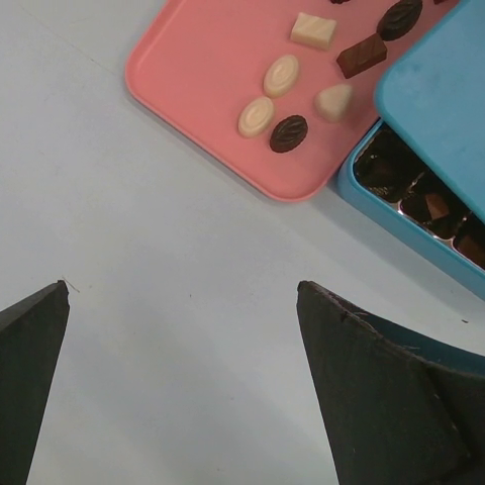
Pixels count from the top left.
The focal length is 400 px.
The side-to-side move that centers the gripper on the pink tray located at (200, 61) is 0.7 inches right.
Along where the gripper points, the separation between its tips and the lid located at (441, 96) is 6.4 inches.
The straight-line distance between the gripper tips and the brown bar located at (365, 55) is 11.4 inches.
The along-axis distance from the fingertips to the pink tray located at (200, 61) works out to 11.3 inches.
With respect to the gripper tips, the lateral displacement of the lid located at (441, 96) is 6.9 inches right.
